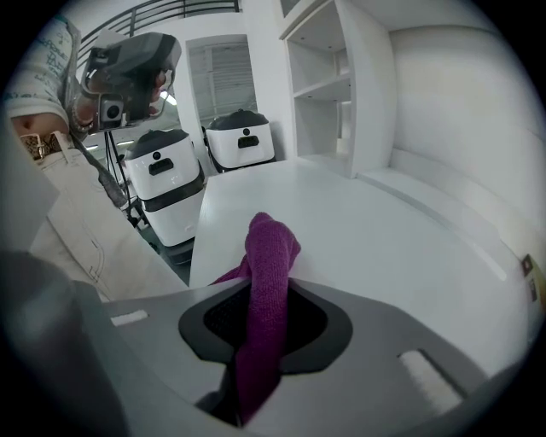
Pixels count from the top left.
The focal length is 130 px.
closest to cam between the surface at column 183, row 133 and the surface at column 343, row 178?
The surface at column 343, row 178.
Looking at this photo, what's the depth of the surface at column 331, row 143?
51.8 centimetres.
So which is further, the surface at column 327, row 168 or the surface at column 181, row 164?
The surface at column 181, row 164.
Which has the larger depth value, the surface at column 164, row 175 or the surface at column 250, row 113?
The surface at column 250, row 113.
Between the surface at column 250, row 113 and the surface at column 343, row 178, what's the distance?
91.8 centimetres.
